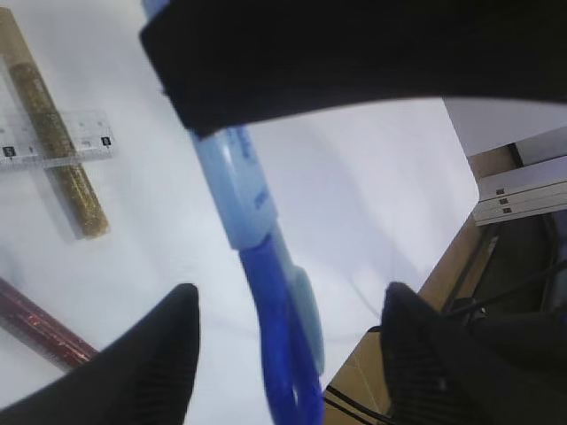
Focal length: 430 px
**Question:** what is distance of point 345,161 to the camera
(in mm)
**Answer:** 455 mm, roughly.

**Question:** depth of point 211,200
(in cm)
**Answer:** It's roughly 30.9 cm from the lens.

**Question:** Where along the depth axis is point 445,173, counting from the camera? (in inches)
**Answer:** Roughly 25.6 in.

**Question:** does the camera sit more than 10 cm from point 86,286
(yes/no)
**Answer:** yes

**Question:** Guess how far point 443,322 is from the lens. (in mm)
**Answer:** Depth: 95 mm.

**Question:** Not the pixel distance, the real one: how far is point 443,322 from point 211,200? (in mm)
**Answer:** Just about 233 mm.

